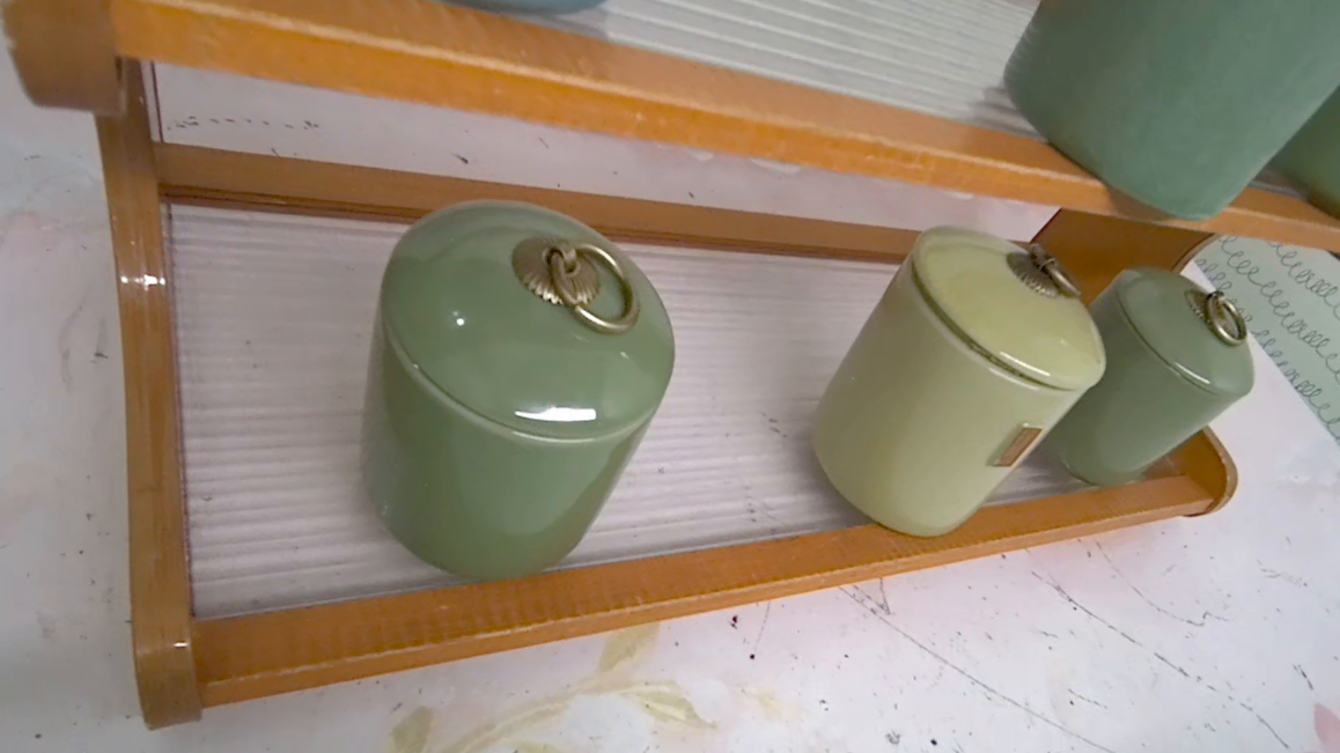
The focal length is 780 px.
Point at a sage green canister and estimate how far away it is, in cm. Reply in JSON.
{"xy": [521, 348], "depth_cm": 17.9}
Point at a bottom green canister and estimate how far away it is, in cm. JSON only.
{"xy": [1176, 334], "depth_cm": 33.8}
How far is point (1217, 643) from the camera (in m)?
0.403
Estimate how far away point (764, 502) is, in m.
0.320
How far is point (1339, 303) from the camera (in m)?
0.664
